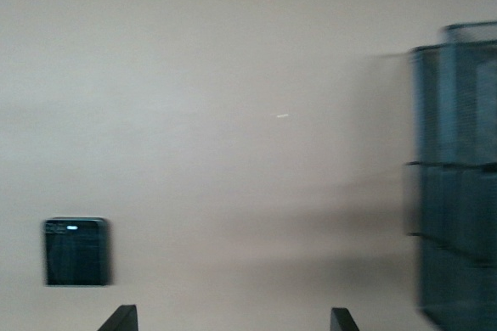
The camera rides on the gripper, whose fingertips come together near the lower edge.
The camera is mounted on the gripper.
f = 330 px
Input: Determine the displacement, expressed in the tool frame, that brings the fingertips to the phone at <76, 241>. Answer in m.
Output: 0.207 left, 0.021 down, 0.231 forward
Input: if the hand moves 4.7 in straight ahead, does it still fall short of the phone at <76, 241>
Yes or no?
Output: yes
